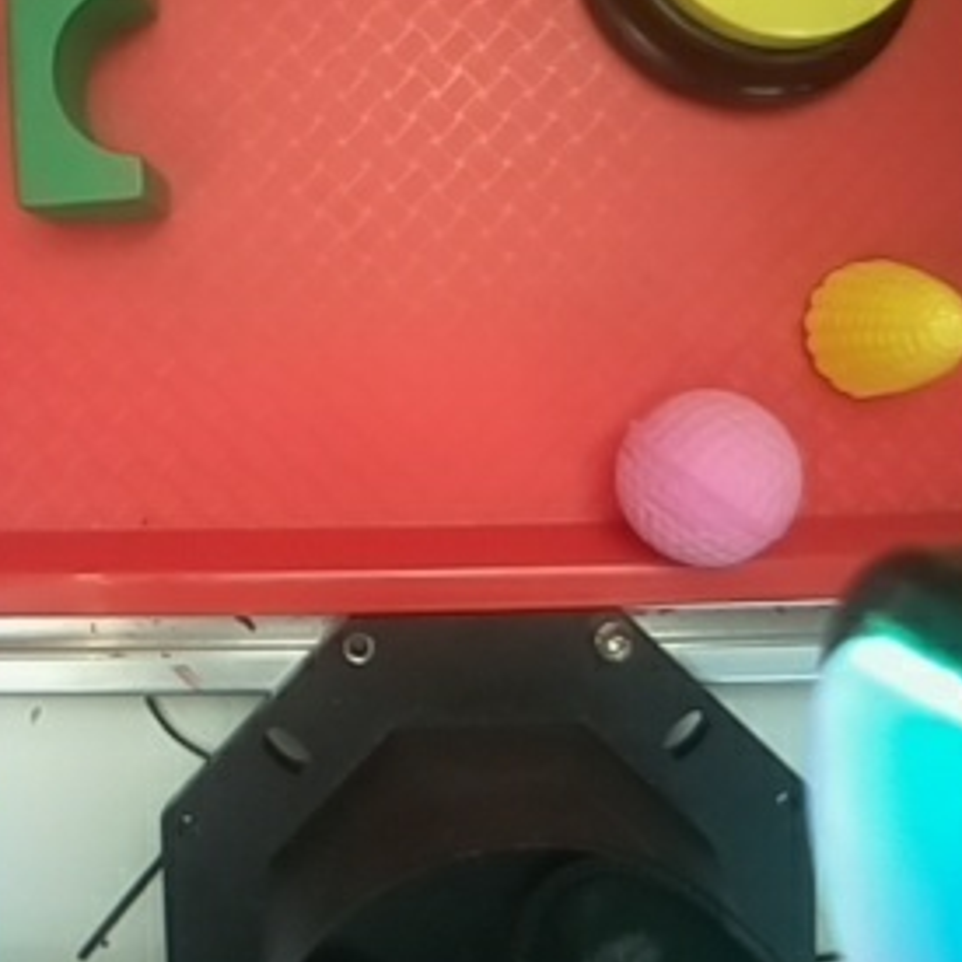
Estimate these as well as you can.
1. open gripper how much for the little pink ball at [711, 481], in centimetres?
Just about 4.1 cm.
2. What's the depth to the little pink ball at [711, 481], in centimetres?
About 24.7 cm.
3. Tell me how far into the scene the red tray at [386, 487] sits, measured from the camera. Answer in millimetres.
283 mm from the camera.
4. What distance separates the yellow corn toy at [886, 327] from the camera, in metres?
Its depth is about 0.254 m.
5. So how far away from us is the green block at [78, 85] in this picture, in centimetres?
27.3 cm or so.
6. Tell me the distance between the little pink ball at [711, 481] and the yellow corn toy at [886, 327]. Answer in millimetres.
About 53 mm.
